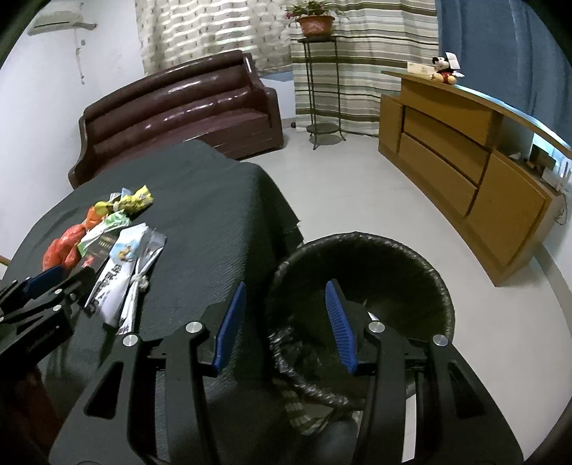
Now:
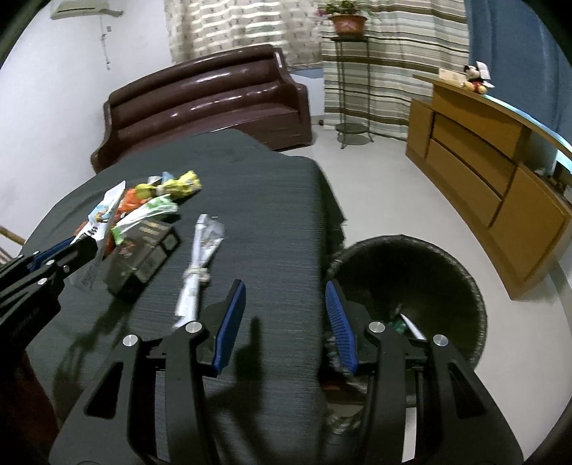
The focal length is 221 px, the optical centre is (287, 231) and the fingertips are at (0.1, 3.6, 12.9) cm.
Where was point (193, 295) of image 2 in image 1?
[132, 300]
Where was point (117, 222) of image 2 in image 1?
[82, 238]
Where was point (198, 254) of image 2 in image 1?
[140, 263]
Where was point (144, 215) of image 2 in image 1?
[102, 230]
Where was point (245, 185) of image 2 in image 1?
[191, 196]
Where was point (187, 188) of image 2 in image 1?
[140, 202]
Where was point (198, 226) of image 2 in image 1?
[142, 237]
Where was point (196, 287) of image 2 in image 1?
[135, 293]
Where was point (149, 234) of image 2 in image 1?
[105, 247]
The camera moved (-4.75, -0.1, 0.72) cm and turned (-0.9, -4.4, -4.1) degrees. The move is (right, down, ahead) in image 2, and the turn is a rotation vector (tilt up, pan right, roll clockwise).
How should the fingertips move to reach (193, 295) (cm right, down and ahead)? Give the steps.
Match in image 1: (132, 300)
Lens distortion: too large to triangulate
Estimated depth ≈ 13.6 cm
Right of the camera ≈ -6.4 cm
Down from the camera ≈ 4.4 cm
Offset = (right, down, depth) - fingertips = (-6.4, 4.4, 13.6) - (0.1, 3.6, 12.9) = (-6.5, 0.8, 0.7) cm
Between the fingers? no
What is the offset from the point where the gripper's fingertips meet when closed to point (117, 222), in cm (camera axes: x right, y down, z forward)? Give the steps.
Match in image 1: (82, 238)
Lens distortion: too large to triangulate
Estimated depth ≈ 20.2 cm
Right of the camera ≈ -19.8 cm
Down from the camera ≈ -1.1 cm
Offset = (right, down, depth) - fingertips = (-19.8, -1.1, 20.2) - (0.1, 3.6, 12.9) = (-19.9, -4.7, 7.3) cm
Between the fingers? no
